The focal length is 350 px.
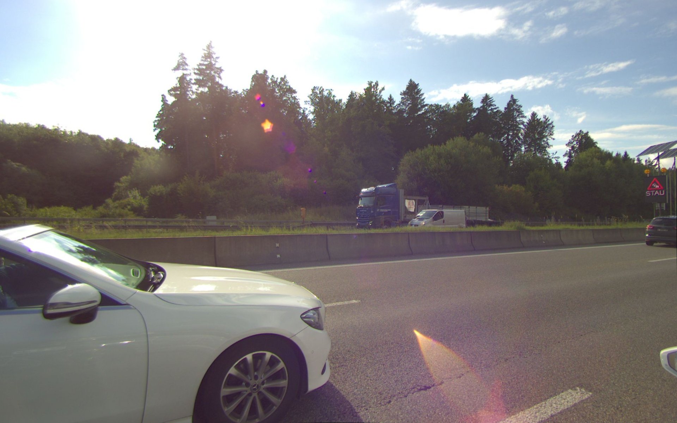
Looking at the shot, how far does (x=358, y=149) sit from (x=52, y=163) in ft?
227

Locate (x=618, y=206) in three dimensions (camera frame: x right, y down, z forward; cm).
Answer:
(5323, -143, 6659)

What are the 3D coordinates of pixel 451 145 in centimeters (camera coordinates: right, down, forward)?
(1595, -946, 5005)

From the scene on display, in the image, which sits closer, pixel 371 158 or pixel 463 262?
pixel 463 262

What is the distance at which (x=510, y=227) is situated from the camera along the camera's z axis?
16.6 meters

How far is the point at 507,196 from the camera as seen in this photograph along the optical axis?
57.4 metres

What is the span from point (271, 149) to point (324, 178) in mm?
33501

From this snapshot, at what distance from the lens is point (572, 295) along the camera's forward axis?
20.9 feet

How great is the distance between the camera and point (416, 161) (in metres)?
44.2

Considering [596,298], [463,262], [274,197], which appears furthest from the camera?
[274,197]

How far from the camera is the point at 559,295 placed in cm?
644

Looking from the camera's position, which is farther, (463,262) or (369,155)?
(369,155)

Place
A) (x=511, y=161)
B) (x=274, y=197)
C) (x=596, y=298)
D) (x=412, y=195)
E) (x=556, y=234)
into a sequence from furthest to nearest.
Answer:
(x=511, y=161), (x=274, y=197), (x=412, y=195), (x=556, y=234), (x=596, y=298)

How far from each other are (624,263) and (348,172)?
5150cm

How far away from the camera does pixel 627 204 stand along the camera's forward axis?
70.3m

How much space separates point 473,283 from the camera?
7.42 metres

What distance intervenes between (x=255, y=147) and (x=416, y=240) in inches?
2680

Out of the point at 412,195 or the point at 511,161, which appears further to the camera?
the point at 511,161

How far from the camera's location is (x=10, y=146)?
7424cm

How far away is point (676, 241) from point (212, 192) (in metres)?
40.9

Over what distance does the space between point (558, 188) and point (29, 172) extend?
324ft

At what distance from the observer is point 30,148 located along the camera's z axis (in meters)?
76.9

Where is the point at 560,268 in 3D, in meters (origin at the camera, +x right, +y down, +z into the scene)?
(5.95, 1.43, 9.41)
